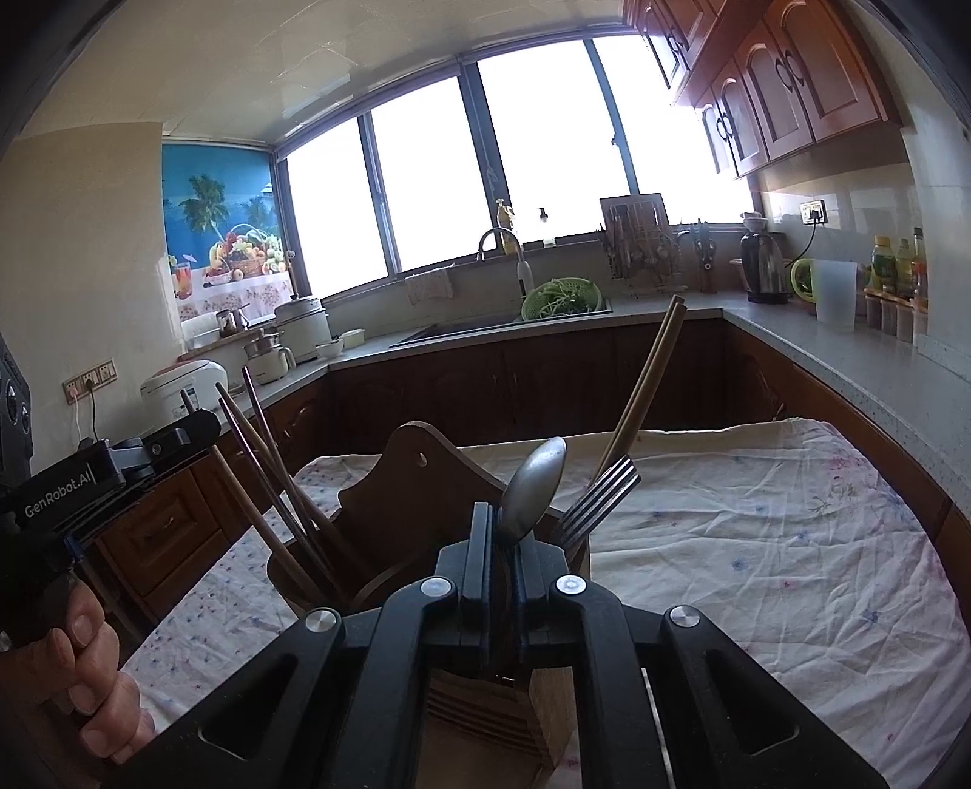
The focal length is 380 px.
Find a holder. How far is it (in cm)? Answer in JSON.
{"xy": [395, 504], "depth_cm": 17.7}
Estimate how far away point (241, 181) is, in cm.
150.7
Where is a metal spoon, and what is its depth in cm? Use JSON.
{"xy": [534, 485], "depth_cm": 10.5}
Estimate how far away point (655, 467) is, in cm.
38.7
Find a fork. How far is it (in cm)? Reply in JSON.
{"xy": [598, 497], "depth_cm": 11.8}
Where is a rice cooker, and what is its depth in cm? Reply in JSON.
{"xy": [207, 382], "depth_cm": 103.6}
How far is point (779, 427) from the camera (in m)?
0.361
